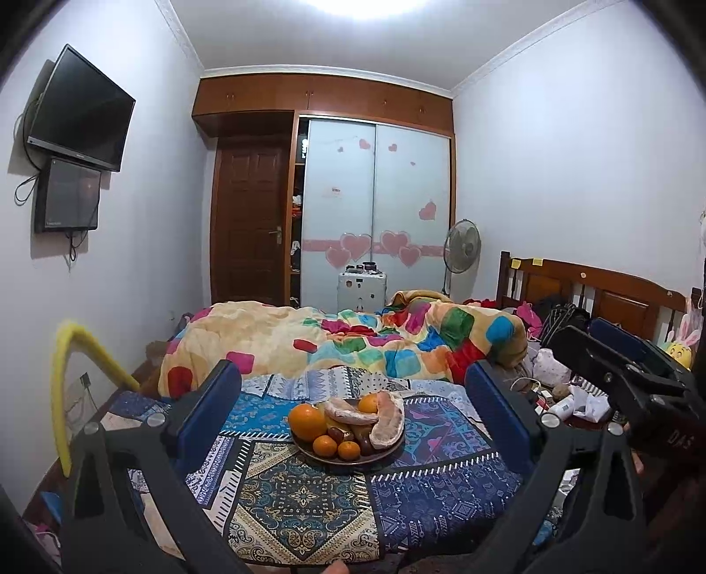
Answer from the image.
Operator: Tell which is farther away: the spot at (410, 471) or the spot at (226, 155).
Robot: the spot at (226, 155)
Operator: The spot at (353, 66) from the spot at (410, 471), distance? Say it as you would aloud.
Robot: two hundred eighty-three centimetres
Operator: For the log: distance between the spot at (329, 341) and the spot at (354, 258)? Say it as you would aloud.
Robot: one hundred fifty centimetres
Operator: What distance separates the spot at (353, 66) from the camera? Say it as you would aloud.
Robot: one hundred ninety-four centimetres
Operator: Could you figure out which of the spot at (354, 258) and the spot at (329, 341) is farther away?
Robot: the spot at (354, 258)
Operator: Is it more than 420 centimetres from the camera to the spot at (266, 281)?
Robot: no
